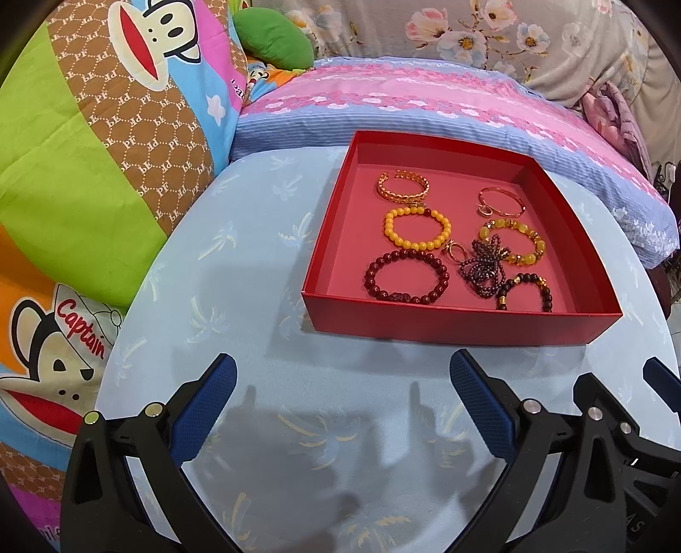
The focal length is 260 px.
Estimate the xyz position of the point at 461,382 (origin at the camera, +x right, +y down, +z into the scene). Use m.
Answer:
(0.049, 0.043, 0.092)

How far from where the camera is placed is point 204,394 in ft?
0.242

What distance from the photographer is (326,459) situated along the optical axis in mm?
129

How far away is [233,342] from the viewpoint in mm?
180

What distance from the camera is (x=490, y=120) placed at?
1.216 feet

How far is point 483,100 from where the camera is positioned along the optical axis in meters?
0.479

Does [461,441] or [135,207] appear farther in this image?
[135,207]

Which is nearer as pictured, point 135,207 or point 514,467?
point 514,467

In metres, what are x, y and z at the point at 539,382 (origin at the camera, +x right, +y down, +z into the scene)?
(0.145, 0.078, 0.139)

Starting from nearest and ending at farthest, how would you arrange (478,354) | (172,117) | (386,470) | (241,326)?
(386,470), (478,354), (241,326), (172,117)

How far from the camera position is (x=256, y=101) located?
0.474m

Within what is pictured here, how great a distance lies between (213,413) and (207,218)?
0.257 meters

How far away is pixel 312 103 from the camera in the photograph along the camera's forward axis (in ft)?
1.352

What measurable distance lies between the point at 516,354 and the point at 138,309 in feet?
1.097

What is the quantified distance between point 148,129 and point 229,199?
14.7 cm

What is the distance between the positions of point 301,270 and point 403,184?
160 mm

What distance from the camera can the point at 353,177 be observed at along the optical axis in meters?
0.282
